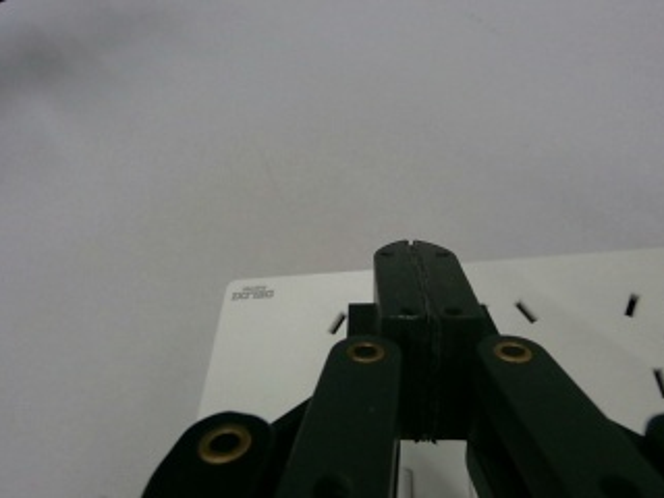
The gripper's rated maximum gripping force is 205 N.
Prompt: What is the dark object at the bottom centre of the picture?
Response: A robot gripper

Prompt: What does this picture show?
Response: A closed black robot gripper is held in front of a white object with small black marks or slots, set against a plain pale grey surface.

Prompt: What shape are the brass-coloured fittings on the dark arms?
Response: Round

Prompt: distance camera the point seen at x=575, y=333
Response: 12.3 cm

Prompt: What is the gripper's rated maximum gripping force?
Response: 205 N

